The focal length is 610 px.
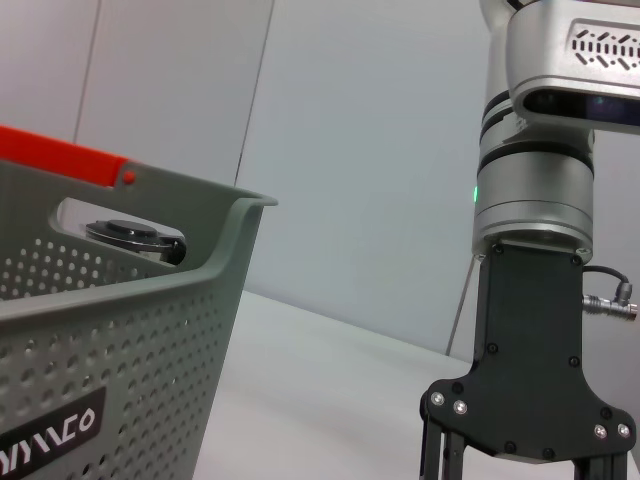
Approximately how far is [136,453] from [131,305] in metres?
0.082

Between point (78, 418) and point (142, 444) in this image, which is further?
point (142, 444)

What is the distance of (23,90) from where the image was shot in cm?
53.2

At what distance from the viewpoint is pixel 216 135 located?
0.860m

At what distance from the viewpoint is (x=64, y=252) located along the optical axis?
0.434 meters

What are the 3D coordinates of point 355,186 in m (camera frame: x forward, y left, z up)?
(0.892, -0.062, 0.084)

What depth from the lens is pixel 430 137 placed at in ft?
2.788

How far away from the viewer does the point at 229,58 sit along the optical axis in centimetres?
84.2

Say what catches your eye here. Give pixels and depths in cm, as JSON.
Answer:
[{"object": "bin wall", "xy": [120, 340], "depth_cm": 24.3}]

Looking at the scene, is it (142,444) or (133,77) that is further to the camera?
(133,77)

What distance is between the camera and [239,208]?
309 millimetres

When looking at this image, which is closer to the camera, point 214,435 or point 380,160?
point 214,435

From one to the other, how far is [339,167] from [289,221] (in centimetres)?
11.4

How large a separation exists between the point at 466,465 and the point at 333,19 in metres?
0.643

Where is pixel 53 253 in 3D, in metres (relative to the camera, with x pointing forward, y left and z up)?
(0.436, 0.184, -0.007)

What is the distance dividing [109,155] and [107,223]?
0.535 feet

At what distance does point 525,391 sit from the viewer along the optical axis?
0.776ft

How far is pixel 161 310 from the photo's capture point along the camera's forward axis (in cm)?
26.7
